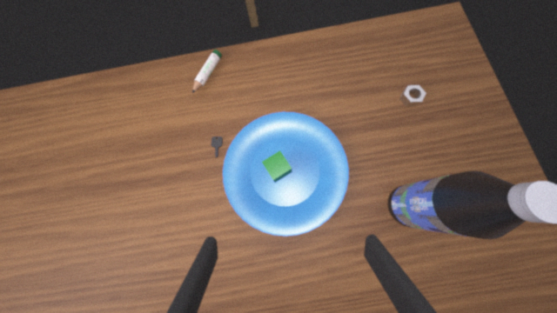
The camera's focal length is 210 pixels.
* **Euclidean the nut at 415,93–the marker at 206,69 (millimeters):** 392
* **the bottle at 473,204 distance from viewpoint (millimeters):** 188
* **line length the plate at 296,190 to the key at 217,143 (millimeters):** 167
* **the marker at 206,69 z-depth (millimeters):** 405
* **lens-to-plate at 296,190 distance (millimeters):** 349
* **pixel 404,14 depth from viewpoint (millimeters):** 423
